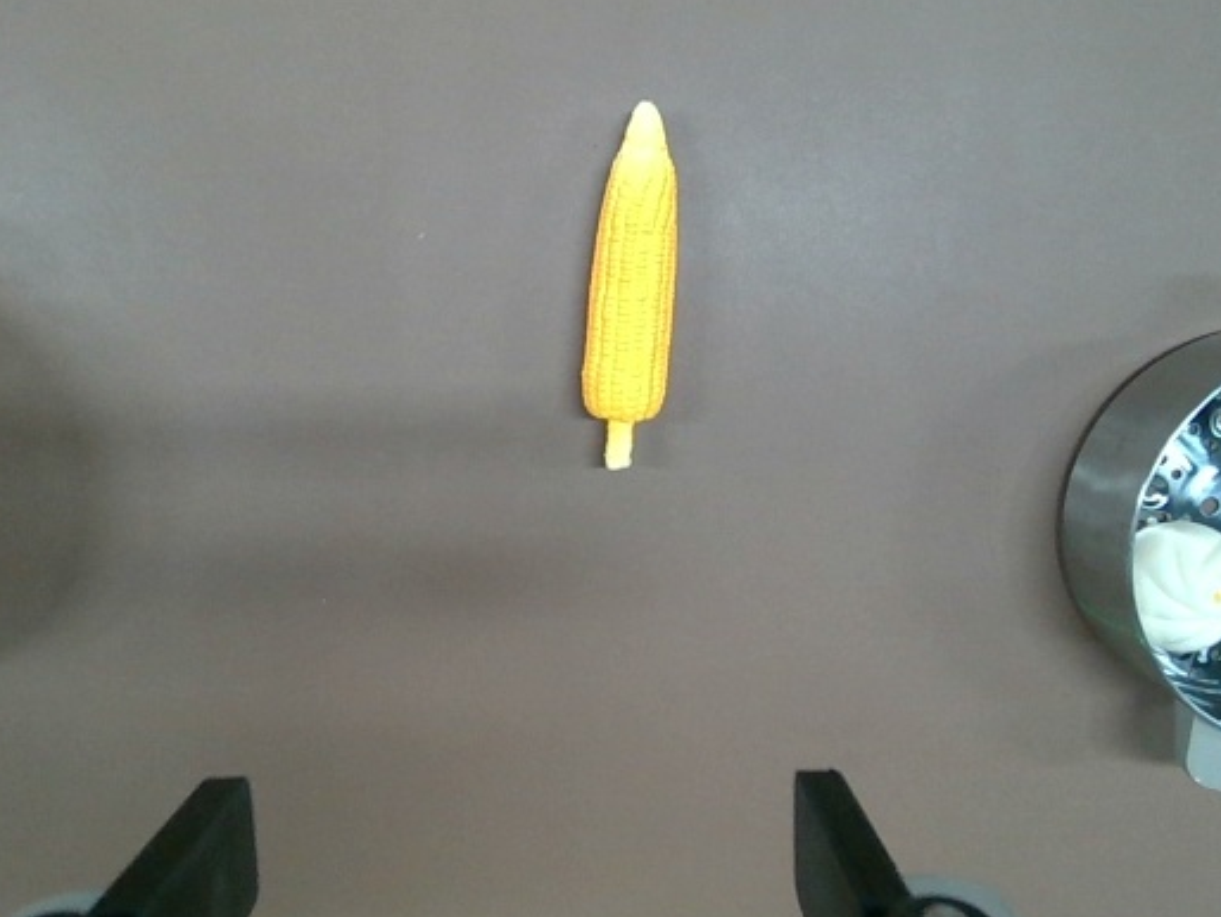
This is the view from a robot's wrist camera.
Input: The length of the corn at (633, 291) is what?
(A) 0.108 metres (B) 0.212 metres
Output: (B)
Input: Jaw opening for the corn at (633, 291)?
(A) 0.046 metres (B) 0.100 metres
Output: (A)
